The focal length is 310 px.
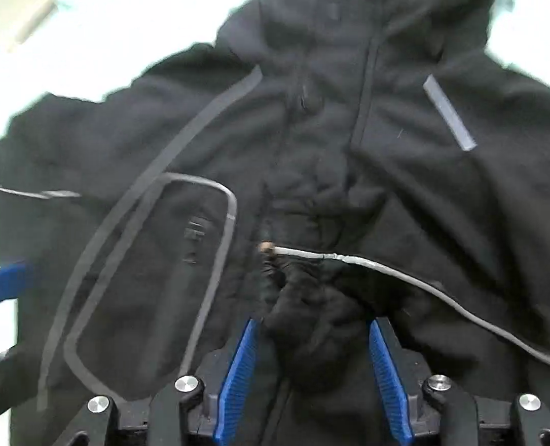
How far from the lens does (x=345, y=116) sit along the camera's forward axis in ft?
0.66

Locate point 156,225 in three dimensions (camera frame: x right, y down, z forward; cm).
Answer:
(-8.8, 0.0, 22.2)

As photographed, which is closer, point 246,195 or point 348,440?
point 348,440

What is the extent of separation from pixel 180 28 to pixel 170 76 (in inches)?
5.22

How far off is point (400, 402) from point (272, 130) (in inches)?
7.60

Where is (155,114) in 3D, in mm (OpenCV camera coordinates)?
(-111, -100, 262)

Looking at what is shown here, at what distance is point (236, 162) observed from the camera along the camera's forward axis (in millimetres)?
219

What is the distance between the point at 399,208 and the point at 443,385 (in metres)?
0.11

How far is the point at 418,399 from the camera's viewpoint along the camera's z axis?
0.07 m

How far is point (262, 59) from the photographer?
24.6cm

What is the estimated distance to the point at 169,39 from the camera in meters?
0.34

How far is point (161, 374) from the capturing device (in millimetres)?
178

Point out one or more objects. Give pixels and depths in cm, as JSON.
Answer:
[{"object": "jacket", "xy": [418, 190], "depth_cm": 16.2}]

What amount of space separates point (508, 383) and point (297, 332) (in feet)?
0.38

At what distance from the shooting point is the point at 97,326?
0.678ft

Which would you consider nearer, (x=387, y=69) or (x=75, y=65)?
(x=387, y=69)

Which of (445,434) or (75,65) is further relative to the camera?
(75,65)

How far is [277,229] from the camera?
187mm
